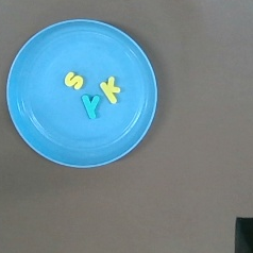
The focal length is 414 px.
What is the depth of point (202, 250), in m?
0.59
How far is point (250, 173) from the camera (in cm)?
58.1
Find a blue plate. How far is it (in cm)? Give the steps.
Position in the image: (37, 120)
Endpoints: (5, 93), (157, 93)
Size in the image = 157 - 5 = 152 px
Real size: about 20.0 cm
Distance from the camera = focal length * real size / size in the image = 414 * 20.0 / 152 = 54.5 cm
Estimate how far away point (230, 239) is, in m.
0.59
